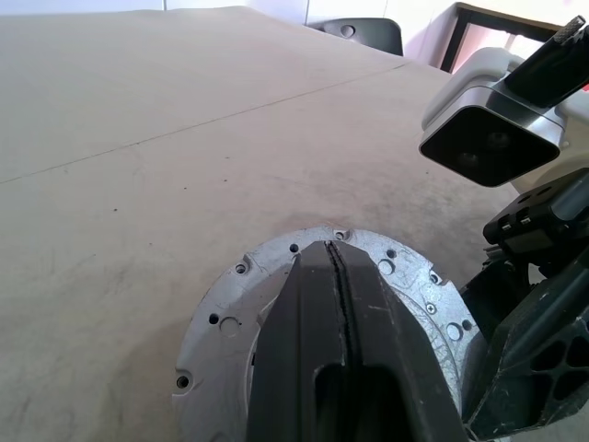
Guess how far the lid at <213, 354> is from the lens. Looks like 3.8 inches.
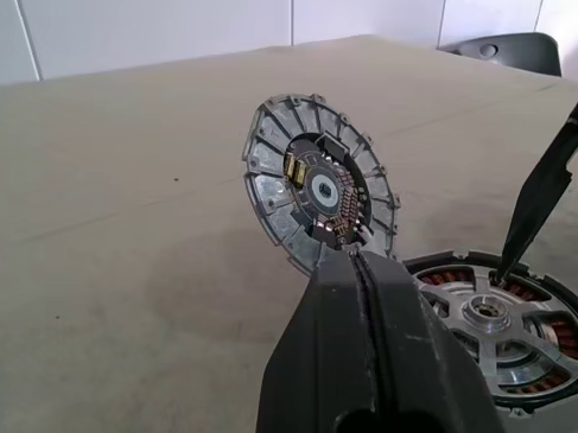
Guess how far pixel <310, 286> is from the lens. Looks like 3.1 inches.
